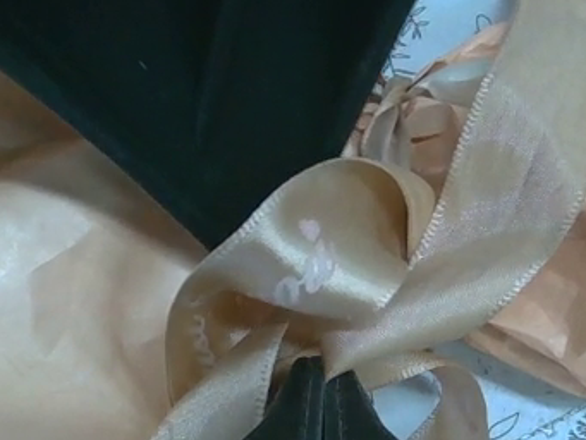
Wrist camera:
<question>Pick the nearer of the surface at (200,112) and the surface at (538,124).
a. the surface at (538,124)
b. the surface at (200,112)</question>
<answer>b</answer>
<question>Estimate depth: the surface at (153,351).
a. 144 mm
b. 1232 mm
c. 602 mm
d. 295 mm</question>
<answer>a</answer>
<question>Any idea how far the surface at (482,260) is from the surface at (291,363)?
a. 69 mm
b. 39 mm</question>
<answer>b</answer>
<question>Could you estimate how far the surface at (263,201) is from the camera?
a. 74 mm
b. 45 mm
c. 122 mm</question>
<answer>c</answer>
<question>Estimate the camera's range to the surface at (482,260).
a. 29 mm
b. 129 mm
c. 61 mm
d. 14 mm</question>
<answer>b</answer>
